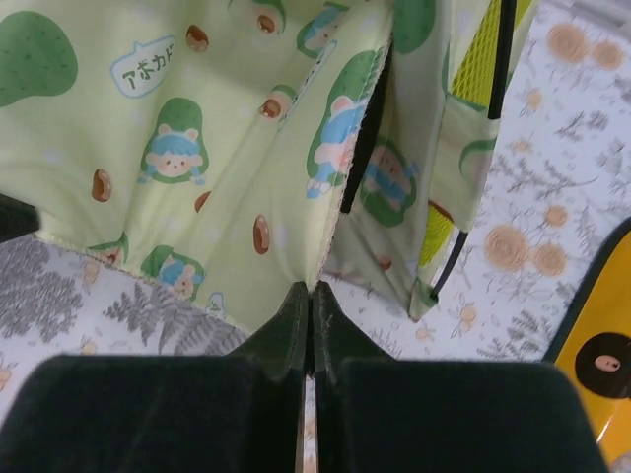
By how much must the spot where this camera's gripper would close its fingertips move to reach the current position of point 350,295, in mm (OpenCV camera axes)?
(29, 24, 159)

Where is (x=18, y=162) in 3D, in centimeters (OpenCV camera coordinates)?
(-14.5, -3.8, 18.7)

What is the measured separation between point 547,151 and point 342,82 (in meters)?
0.285

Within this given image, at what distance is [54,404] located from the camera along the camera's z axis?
3.2cm

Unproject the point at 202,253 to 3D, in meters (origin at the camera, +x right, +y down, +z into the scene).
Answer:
(-0.071, 0.008, 0.241)

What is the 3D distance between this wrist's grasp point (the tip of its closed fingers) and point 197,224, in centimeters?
13.0

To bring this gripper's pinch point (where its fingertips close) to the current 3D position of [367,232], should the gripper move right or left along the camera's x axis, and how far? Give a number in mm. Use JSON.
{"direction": "right", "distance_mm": 36}

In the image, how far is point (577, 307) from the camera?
0.320m

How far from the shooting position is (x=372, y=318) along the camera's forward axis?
0.308 m

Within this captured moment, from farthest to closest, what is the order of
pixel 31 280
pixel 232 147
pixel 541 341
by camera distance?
pixel 541 341 → pixel 31 280 → pixel 232 147

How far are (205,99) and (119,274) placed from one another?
0.146m

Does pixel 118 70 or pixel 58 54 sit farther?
pixel 118 70

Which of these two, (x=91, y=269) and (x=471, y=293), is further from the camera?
(x=471, y=293)

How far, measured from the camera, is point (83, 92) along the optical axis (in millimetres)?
205

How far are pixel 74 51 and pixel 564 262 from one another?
1.246ft

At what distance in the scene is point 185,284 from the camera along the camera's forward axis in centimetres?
24.0

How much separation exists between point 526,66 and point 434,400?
0.400m

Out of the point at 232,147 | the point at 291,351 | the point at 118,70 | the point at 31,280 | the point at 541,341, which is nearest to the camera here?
the point at 291,351

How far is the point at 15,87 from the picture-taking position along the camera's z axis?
7.15 inches

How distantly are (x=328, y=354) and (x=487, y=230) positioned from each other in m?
0.285

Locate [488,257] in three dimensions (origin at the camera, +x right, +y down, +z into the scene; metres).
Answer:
(0.144, 0.014, 0.323)

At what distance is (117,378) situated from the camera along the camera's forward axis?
3.3cm

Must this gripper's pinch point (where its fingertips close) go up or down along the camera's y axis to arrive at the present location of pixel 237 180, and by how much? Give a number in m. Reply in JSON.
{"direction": "up", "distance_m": 0.057}

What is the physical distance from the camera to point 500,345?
316 mm

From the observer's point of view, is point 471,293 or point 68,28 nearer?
point 68,28

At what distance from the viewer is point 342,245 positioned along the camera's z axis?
0.288m

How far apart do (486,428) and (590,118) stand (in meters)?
0.413
